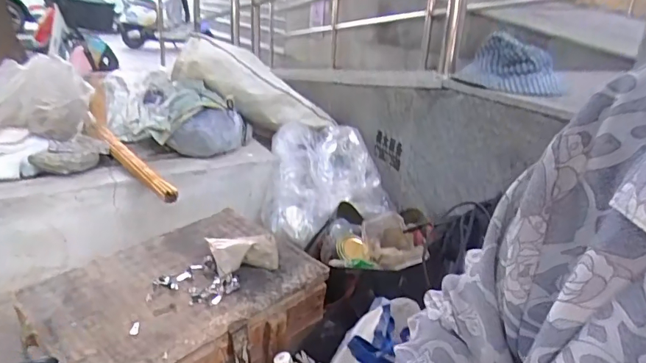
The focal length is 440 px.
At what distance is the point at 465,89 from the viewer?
1018 mm

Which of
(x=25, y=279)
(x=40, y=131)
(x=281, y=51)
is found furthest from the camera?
(x=281, y=51)

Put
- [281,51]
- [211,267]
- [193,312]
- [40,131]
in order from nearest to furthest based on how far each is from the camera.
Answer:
[193,312] → [211,267] → [40,131] → [281,51]

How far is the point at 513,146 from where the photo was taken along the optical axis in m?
0.984

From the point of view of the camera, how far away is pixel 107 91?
55.34 inches

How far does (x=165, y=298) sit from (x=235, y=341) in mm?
158

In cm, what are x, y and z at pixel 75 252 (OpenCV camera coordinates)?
(-66.8, 19.2, 119.4)

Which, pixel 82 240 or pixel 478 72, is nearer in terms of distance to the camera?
pixel 478 72

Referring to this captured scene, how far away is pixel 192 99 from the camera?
1.255m

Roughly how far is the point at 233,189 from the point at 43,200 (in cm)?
46.6

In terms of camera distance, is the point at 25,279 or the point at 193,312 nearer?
the point at 193,312

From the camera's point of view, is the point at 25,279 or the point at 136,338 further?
the point at 25,279

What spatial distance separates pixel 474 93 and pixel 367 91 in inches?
12.81

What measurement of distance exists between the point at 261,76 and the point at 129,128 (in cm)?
43.2

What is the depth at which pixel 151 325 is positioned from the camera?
29.39 inches

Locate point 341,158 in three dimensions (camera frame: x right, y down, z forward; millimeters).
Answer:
(56, -69, 1312)

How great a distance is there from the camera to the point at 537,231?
0.835ft

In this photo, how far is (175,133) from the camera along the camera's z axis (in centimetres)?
118.9

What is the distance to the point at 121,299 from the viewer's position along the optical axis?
801 mm

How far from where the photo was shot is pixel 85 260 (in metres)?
1.219

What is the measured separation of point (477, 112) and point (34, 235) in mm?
1125

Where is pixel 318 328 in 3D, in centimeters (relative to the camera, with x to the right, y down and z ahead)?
(-0.9, 31.6, 95.3)

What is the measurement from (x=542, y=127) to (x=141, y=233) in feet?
3.447
